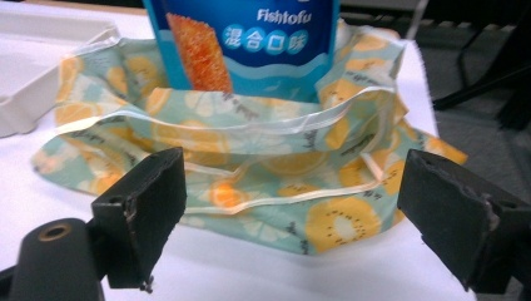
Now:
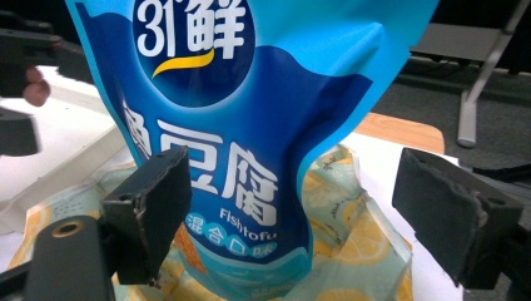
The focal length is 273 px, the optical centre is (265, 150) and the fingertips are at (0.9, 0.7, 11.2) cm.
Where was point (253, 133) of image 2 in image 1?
out of view
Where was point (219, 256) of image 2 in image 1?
[254, 68]
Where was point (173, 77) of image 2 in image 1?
out of view
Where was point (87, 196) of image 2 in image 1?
[110, 53]
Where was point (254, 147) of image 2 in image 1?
out of view
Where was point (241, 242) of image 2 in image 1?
[279, 35]
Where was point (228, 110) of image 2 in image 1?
out of view
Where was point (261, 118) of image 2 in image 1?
out of view
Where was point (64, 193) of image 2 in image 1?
[88, 48]
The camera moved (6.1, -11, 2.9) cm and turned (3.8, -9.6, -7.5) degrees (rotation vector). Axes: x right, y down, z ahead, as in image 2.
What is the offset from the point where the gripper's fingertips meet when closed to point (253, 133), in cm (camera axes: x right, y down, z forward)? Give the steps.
In image 1: out of view, so can't triangulate
Depth ≈ 11.7 cm
Right of the camera = (x − centre x) × depth ÷ focal length = (253 − 265) × 11.7 ÷ 273 = -0.5 cm
Down from the camera = (y − centre y) × depth ÷ focal length = (133 − 150) × 11.7 ÷ 273 = -0.7 cm
Offset = (right, down, depth) − fingertips = (-0.5, -0.7, 11.7) − (0.9, 0.7, 11.2) = (-1.4, -1.4, 0.5) cm
Between the fingers? maybe
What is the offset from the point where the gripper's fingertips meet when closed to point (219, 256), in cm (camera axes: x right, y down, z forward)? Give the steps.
In image 1: (254, 68)
Lens distortion: small
With the camera's turn undone = (254, 68) rotated by (-3.8, 9.6, 7.5) degrees = (309, 89)
Parallax in y = 89 − 256 = -167 px
Pixels from centre = 89 − 150 = -61 px
Depth = (focal length × move down − pixels from centre × move ahead) ÷ parallax = (273 × (-11) − (-61) × 2.9) ÷ (-167) = (-3003 − (-176.9)) ÷ (-167) = -2826.1 ÷ (-167) = 16.9 cm
Right of the camera = (x − centre x) × depth ÷ focal length = (219 − 265) × 16.9 ÷ 273 = -2.8 cm
Down from the camera = (y − centre y) × depth ÷ focal length = (256 − 150) × 16.9 ÷ 273 = 6.6 cm
Offset = (right, down, depth) − fingertips = (-2.8, 6.6, 16.9) − (0.9, 0.7, 11.2) = (-3.7, 5.9, 5.7) cm
Between the fingers? no
